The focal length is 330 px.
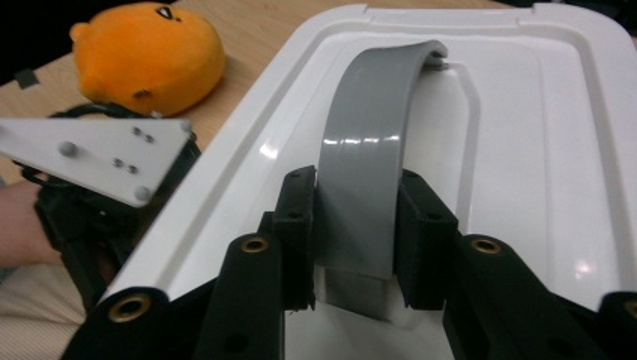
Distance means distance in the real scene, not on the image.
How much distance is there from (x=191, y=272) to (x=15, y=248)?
0.413 ft

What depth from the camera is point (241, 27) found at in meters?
0.472

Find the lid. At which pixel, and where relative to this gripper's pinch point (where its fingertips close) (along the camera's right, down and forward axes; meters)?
[526,150], offset (0.094, -0.021, 0.048)

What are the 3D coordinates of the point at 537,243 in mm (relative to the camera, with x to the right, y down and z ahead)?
(78, 23, 115)

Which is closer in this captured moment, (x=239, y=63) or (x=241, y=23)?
(x=239, y=63)

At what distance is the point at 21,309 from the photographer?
0.792 feet

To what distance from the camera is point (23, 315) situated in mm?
238

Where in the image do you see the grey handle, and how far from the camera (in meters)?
(368, 141), 0.095 meters

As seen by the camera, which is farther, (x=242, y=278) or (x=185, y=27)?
(x=185, y=27)

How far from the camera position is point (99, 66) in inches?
11.67

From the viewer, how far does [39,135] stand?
152mm

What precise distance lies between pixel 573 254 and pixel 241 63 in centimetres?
39.9

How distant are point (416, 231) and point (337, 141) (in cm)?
3.7

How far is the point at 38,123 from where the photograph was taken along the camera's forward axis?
0.502 ft

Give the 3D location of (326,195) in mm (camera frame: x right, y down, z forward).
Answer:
(3, 5, 97)

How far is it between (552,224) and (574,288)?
0.030 metres

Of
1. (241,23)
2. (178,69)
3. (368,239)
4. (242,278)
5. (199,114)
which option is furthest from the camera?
(241,23)

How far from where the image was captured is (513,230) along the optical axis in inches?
4.85

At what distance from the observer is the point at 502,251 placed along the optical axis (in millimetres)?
69
